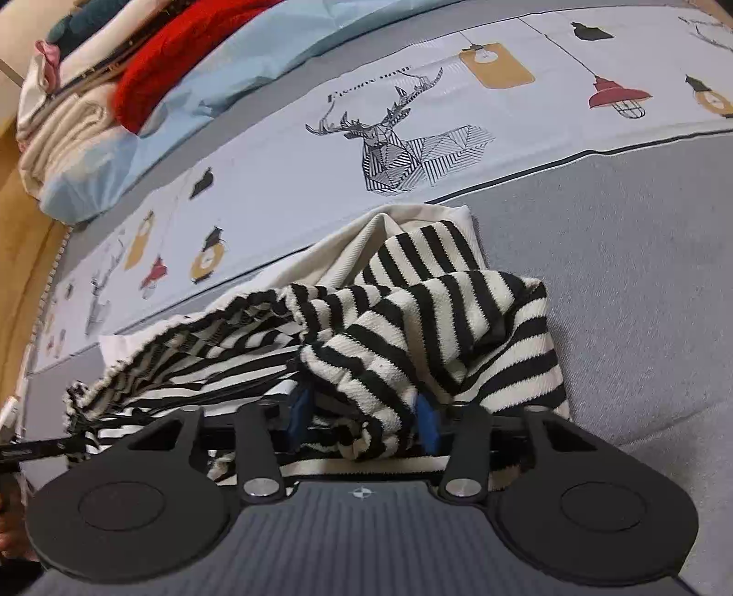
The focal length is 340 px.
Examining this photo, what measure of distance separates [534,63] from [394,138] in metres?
0.195

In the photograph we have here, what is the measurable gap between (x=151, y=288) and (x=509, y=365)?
476mm

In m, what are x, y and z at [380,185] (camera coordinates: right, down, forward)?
(0.014, -0.111, 0.295)

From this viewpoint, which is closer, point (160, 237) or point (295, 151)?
point (295, 151)

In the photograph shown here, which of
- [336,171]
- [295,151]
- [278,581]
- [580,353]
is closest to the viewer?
[278,581]

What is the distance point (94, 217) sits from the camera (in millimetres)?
852

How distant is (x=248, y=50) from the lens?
21.32 inches

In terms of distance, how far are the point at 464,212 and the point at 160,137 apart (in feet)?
2.793

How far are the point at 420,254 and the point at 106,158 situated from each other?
1021mm

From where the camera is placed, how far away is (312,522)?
0.159 ft

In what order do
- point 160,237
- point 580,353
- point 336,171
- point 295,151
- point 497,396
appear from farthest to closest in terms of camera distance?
1. point 160,237
2. point 295,151
3. point 336,171
4. point 580,353
5. point 497,396

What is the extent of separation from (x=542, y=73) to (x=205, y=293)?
0.443m

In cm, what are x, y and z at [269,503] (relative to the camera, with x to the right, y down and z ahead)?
(-1.7, 3.5, 5.3)

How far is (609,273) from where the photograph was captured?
0.574ft

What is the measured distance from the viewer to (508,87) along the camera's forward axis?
27.7cm

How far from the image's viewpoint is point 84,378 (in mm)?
457

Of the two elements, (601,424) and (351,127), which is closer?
(601,424)

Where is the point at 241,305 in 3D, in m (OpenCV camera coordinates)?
(-0.068, -0.002, 0.181)

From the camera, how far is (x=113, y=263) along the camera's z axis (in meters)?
0.564

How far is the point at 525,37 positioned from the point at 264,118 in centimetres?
41.7

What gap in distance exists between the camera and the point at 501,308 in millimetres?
134

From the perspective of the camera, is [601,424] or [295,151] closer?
[601,424]

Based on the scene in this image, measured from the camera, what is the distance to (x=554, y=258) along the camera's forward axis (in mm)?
197
